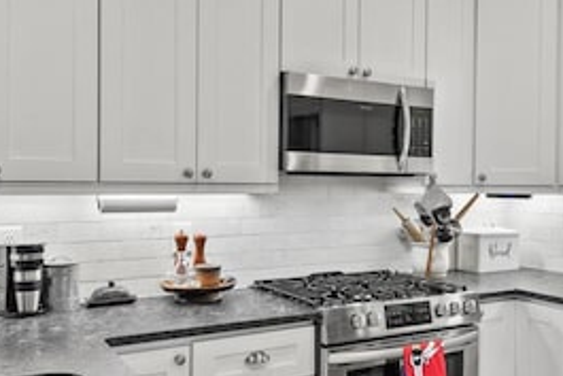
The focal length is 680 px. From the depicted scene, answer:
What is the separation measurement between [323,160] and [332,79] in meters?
0.35

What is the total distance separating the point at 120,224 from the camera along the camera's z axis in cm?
287

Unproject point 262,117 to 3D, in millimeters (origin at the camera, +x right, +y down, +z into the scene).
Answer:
(-71, -293, 2847)

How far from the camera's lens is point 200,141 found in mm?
2710

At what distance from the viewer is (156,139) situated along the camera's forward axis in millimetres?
2621

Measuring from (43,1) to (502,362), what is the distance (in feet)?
7.75

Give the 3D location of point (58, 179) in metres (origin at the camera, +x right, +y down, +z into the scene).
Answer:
(-0.77, -0.03, 2.46)

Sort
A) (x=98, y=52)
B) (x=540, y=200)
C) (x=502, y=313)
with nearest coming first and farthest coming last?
(x=98, y=52)
(x=502, y=313)
(x=540, y=200)

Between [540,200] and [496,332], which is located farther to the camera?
[540,200]

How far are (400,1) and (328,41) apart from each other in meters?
0.46

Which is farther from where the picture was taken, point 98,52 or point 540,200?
point 540,200

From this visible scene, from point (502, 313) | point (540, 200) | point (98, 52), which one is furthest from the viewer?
point (540, 200)

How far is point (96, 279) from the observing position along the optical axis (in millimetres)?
2806

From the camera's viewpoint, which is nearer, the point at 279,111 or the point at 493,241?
the point at 279,111

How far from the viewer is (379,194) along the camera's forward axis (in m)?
3.46

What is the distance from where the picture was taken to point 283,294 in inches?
109

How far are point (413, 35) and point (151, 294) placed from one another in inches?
66.4

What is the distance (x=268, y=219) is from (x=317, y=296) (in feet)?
2.13

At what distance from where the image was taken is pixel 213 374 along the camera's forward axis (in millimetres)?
2333

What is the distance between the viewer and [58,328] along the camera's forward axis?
2.20 meters

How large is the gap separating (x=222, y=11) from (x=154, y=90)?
0.43m

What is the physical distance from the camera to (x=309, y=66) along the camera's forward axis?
295 cm

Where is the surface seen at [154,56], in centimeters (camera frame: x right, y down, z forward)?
(-47, -50, 261)
